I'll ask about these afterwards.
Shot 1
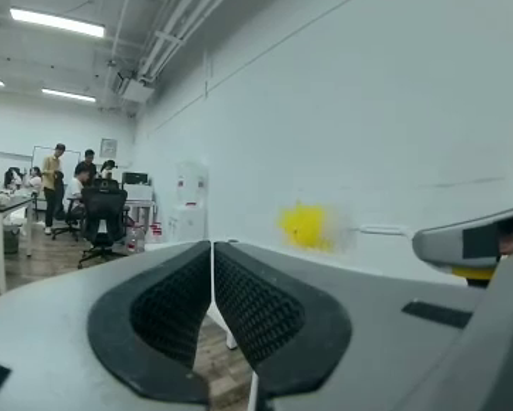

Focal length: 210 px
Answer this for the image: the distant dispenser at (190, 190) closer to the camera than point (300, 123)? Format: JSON {"answer": false}
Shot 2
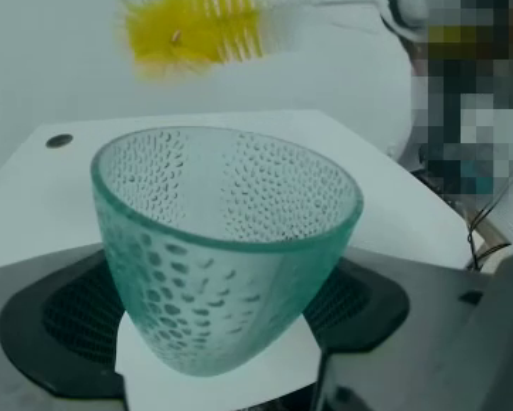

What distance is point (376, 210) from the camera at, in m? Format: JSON {"answer_m": 0.38}
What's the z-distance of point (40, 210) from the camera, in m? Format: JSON {"answer_m": 0.23}
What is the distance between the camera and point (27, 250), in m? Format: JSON {"answer_m": 0.19}
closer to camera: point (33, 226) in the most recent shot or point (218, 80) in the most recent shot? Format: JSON {"answer": "point (33, 226) in the most recent shot"}
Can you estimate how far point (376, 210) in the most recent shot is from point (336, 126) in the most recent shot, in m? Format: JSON {"answer_m": 0.33}
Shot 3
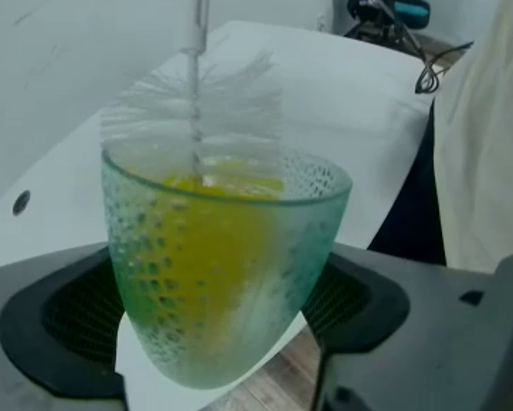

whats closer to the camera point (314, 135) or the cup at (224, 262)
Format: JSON {"answer": "cup at (224, 262)"}
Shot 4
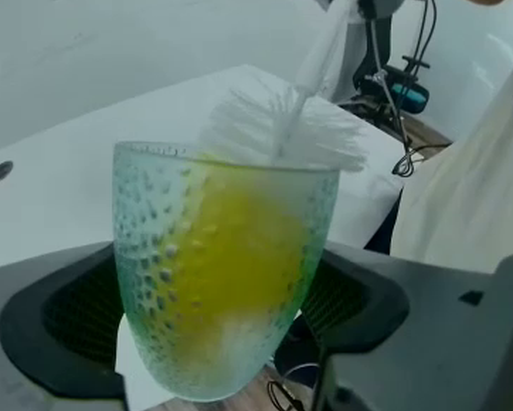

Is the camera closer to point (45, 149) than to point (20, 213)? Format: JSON {"answer": false}
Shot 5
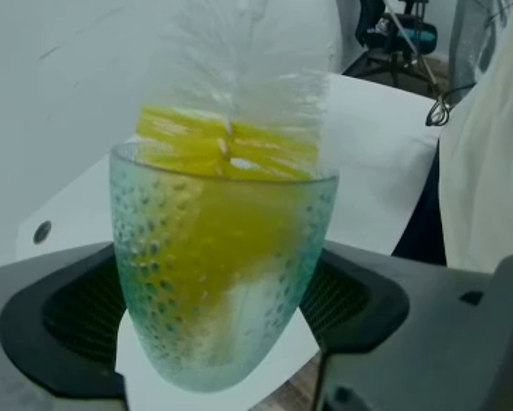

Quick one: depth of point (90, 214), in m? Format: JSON {"answer_m": 0.37}
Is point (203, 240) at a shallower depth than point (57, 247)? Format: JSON {"answer": true}
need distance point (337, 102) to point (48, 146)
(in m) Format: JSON {"answer_m": 0.85}
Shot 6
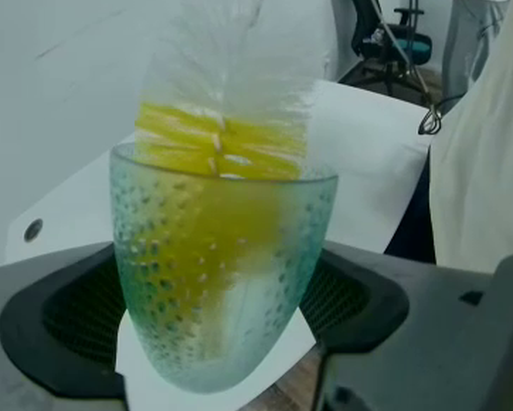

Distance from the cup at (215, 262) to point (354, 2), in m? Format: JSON {"answer_m": 1.91}
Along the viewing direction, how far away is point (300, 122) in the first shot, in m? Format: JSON {"answer_m": 1.29}
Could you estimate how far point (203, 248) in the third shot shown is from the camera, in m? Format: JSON {"answer_m": 0.07}
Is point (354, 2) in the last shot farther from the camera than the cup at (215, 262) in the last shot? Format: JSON {"answer": true}
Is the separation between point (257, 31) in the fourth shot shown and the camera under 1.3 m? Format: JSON {"answer": true}
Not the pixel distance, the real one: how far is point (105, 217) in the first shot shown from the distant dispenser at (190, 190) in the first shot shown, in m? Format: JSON {"answer_m": 1.08}
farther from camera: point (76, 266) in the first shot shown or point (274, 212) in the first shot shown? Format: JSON {"answer": "point (76, 266) in the first shot shown"}
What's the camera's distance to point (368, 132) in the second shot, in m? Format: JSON {"answer_m": 1.17}
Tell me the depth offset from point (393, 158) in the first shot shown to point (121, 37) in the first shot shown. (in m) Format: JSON {"answer_m": 1.39}
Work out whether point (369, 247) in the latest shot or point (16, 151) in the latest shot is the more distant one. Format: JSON {"answer": "point (16, 151) in the latest shot"}
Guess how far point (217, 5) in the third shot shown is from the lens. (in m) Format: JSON {"answer_m": 0.58}
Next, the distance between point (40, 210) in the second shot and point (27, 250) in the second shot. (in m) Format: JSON {"answer_m": 0.07}
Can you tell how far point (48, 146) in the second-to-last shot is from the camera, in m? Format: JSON {"answer_m": 0.47}
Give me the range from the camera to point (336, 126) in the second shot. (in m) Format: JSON {"answer_m": 0.61}
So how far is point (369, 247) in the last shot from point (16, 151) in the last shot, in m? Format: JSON {"answer_m": 0.92}
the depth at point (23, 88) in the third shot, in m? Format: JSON {"answer_m": 0.32}
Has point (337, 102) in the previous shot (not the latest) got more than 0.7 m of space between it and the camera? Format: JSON {"answer": false}
